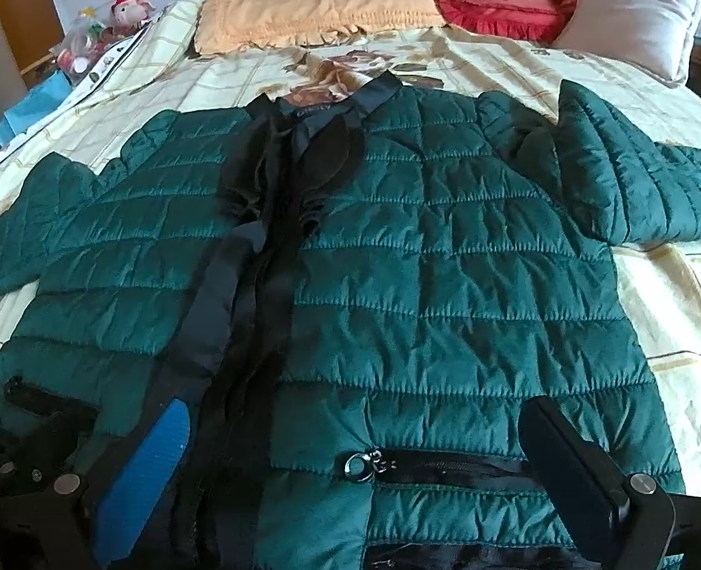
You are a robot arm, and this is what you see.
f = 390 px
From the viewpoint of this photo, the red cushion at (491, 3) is 0.743 m away.
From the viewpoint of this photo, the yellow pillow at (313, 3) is 0.818 m away.
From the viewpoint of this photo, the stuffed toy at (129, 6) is 0.911 m away.
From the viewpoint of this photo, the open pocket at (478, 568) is 0.121 m away.
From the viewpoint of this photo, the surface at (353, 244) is 0.246 m away.
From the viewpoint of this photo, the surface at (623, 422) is 0.146 m away.
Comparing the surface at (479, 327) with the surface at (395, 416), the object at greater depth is the surface at (479, 327).
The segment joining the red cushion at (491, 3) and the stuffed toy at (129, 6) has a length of 1.130 m.
